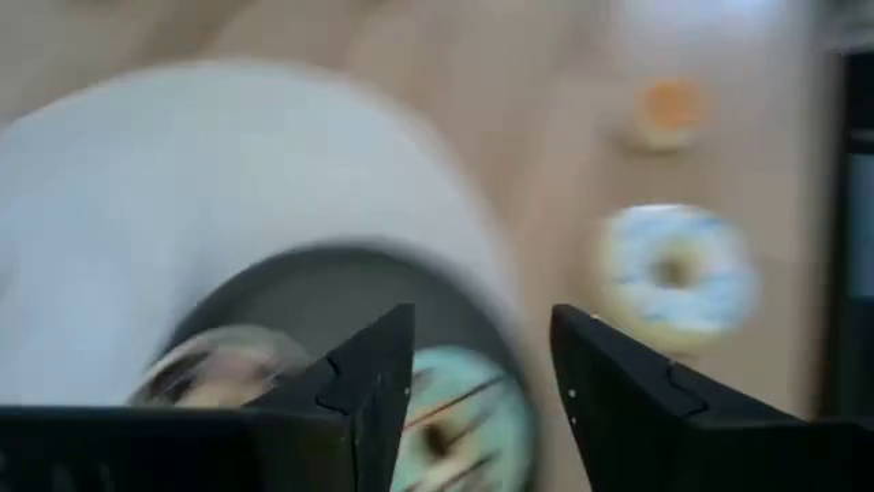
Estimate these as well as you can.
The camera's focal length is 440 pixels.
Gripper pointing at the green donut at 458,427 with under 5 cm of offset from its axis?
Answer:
no
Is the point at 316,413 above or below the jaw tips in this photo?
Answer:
The point at 316,413 appears below the jaw tips in the photo.
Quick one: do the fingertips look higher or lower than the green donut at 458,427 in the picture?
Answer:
In the picture, the fingertips appear higher than the green donut at 458,427.
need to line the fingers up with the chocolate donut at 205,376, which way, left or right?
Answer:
Confirmed: left.
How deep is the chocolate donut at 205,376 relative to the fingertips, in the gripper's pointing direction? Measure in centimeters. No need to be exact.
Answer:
That'd be 6 cm.
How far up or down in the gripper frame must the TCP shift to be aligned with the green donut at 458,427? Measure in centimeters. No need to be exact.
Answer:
Move 8 cm down.
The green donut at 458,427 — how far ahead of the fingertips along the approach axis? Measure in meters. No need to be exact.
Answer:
The green donut at 458,427: 0.05 m.
